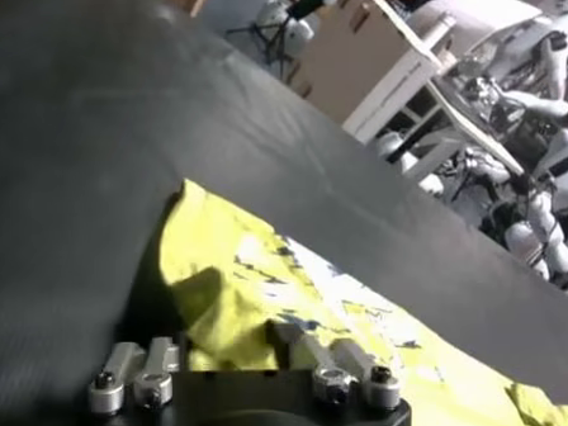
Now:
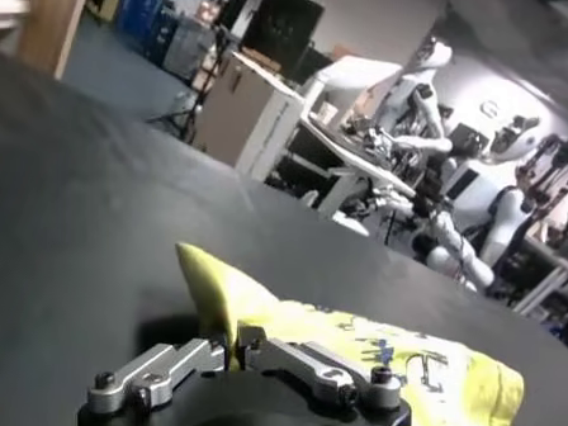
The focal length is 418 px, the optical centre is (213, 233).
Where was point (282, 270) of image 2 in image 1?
[448, 294]
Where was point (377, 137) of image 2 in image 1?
[484, 88]
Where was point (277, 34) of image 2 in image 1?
out of view
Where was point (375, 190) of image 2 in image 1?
[468, 150]
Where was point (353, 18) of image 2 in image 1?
out of view
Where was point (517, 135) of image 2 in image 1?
out of view
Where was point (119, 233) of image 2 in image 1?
[346, 264]
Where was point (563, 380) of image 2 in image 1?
out of view
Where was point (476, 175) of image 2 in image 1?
out of view
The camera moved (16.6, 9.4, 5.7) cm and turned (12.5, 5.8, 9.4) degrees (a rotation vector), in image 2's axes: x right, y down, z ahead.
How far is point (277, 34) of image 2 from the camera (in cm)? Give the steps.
Same point in image 1: out of view, so can't triangulate
Depth ≈ 207.8 cm
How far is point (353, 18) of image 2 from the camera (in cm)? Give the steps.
Same point in image 1: out of view, so can't triangulate
Depth ≈ 599.0 cm
